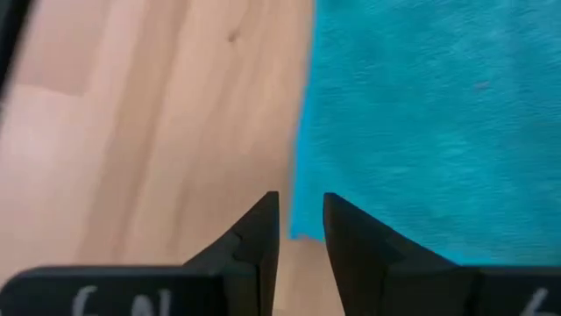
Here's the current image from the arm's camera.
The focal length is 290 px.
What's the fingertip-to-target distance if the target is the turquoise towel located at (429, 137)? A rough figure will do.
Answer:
0.09 meters in a straight line.
